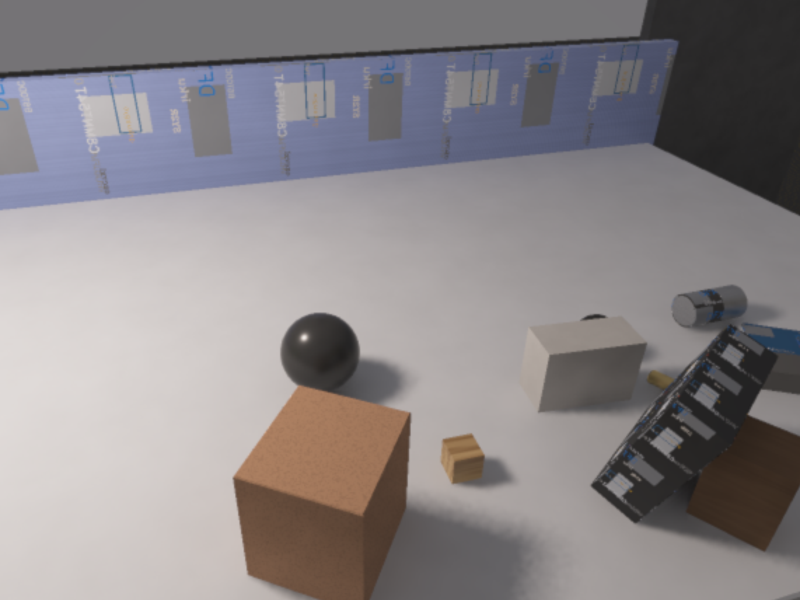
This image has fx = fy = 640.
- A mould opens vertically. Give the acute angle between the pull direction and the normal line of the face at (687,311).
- Around 90°
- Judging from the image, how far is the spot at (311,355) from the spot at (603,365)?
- Around 23.1 cm
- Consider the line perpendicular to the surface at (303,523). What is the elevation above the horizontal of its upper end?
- Around 0°
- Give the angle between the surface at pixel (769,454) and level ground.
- Around 0°
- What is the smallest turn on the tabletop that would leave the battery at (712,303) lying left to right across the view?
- Around 20°
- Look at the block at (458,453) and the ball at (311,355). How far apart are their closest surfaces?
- Around 9.8 cm
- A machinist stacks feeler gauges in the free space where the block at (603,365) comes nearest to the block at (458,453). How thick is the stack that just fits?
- Around 7.9 cm
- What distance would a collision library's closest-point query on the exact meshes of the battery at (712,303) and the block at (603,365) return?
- Around 11.6 cm
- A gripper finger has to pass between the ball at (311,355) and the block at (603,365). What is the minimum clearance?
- Around 13.8 cm
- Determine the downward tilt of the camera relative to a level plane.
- Around 32°
